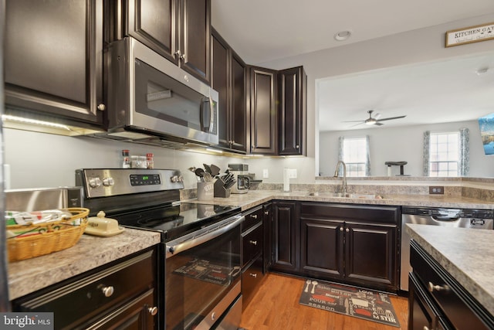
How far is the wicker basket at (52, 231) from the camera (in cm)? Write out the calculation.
Endpoints: (6, 246), (87, 222)
True size ≈ 23.6 cm
Apparent size = √((87 − 6)² + (246 − 222)²) = 84 px
Focal length ≈ 210 px
Distance = focal length × true size ÷ apparent size = 210 × 23.6 ÷ 84 = 59.0 cm
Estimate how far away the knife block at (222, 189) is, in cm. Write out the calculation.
Endpoints: (219, 178), (219, 197)
True size ≈ 18.1 cm
Apparent size = 197 − 178 = 19 px
Distance = focal length × true size ÷ apparent size = 210 × 18.1 ÷ 19 = 200.1 cm
